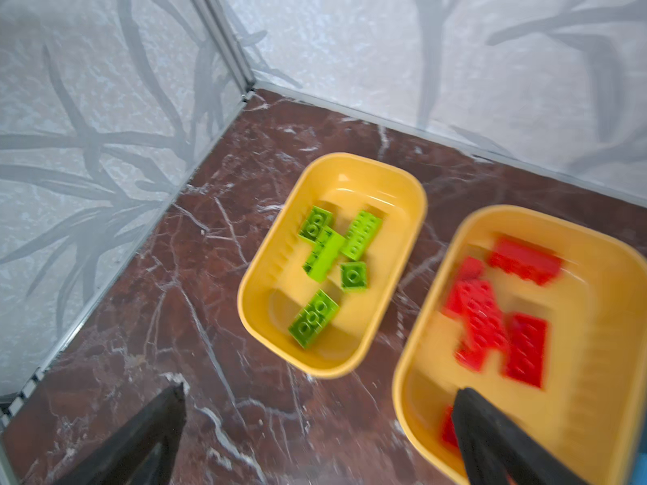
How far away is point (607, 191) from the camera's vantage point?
1.129ft

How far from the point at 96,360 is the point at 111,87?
403 mm

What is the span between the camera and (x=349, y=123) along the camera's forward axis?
1.538 ft

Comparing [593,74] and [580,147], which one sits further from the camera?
[580,147]

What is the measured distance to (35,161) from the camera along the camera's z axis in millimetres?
384

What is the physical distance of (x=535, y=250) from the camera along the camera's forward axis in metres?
0.302

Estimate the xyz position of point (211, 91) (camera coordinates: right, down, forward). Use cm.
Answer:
(-23.3, -29.1, 55.9)

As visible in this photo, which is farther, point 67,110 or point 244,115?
point 244,115

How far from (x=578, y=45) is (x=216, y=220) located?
1.595 ft

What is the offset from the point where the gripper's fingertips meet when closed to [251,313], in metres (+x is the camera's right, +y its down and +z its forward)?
(-0.085, 0.030, 0.238)

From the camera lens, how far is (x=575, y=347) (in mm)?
288

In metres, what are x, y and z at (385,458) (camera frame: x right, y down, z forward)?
(0.066, 0.216, 0.292)

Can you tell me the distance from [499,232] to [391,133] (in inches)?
8.48

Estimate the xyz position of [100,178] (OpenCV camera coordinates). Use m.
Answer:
(-0.385, -0.103, 0.458)

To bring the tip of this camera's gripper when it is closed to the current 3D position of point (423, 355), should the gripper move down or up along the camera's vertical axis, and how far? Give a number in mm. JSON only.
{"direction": "down", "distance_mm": 70}

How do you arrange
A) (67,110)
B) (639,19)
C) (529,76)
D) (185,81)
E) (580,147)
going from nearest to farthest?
(639,19), (529,76), (580,147), (67,110), (185,81)

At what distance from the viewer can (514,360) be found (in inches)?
11.00

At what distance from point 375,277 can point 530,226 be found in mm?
174

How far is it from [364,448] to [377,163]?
1.016ft

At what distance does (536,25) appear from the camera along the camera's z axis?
277 millimetres

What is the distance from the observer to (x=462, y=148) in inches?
15.99

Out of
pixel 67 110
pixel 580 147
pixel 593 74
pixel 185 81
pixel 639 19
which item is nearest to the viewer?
pixel 639 19

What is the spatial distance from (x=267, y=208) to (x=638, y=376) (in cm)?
43.4

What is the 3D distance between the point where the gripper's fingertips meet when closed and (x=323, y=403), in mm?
263

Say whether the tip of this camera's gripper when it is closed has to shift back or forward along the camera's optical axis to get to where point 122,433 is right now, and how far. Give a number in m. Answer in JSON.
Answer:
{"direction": "back", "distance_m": 0.025}

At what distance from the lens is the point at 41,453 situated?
0.379m

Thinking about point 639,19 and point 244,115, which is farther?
point 244,115
